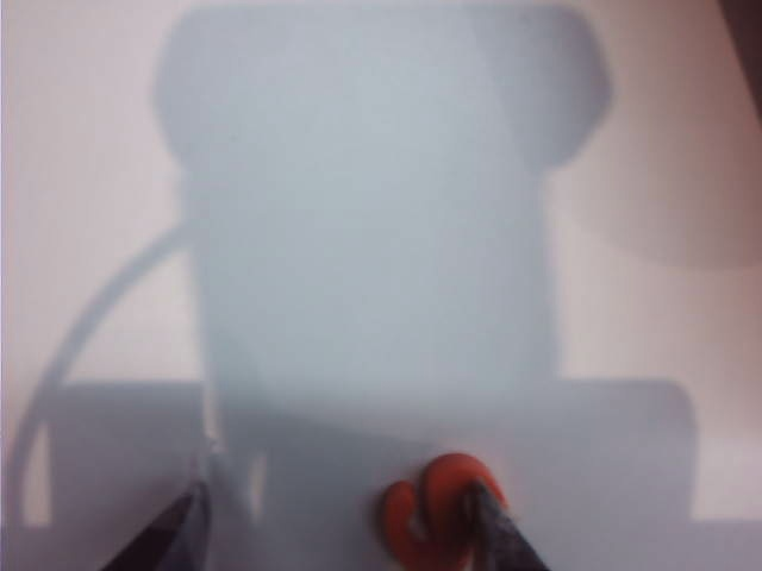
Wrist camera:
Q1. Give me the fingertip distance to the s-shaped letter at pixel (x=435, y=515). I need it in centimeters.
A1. 2.1

